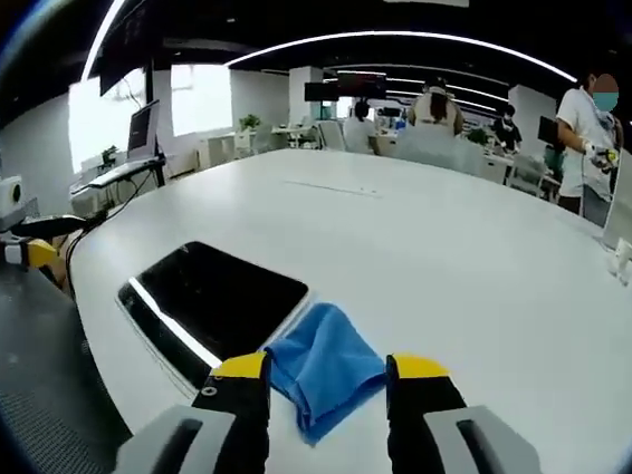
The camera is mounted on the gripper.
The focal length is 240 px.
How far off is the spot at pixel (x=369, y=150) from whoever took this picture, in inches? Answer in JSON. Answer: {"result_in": 94.7}
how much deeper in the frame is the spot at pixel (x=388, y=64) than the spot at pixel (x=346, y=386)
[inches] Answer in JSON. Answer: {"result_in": 171.0}
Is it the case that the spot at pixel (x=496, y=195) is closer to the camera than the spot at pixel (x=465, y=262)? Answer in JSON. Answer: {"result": false}
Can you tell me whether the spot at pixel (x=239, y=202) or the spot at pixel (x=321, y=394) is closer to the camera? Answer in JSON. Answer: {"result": "spot at pixel (x=321, y=394)"}
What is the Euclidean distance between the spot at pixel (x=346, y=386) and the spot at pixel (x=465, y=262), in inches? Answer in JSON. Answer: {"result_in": 10.1}
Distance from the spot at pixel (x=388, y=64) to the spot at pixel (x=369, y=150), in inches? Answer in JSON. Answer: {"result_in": 163.5}
